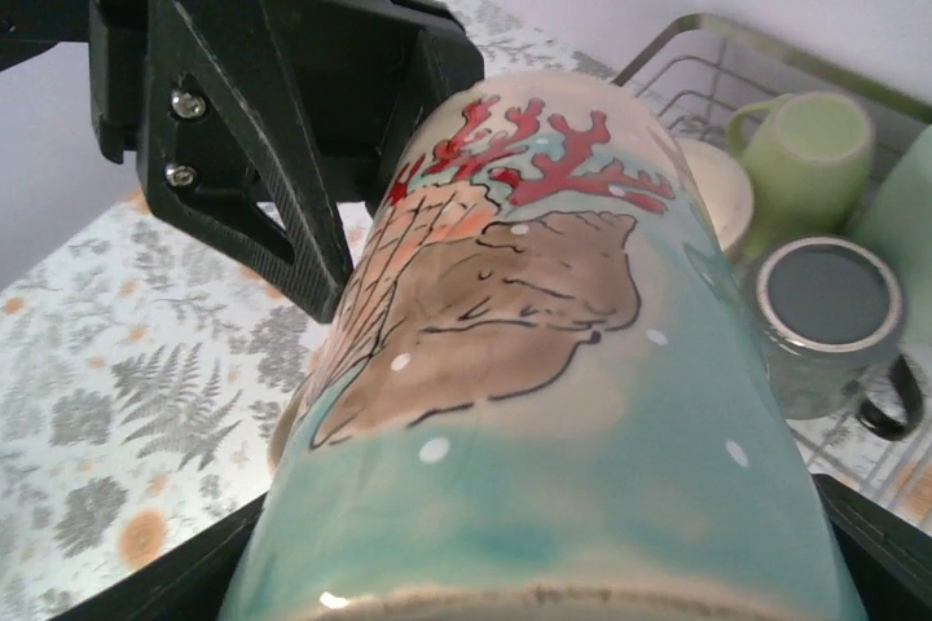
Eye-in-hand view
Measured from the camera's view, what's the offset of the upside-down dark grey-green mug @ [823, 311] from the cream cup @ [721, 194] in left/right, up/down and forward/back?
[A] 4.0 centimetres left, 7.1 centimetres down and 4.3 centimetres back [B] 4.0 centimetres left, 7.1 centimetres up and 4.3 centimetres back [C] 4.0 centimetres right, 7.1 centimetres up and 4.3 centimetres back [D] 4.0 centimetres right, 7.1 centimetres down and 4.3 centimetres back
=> [D] 4.0 centimetres right, 7.1 centimetres down and 4.3 centimetres back
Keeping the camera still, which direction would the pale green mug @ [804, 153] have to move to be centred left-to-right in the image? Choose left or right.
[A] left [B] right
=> [A] left
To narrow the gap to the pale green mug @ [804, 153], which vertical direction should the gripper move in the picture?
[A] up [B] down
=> [A] up
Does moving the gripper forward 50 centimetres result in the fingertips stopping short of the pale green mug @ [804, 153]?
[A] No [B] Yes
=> [A] No
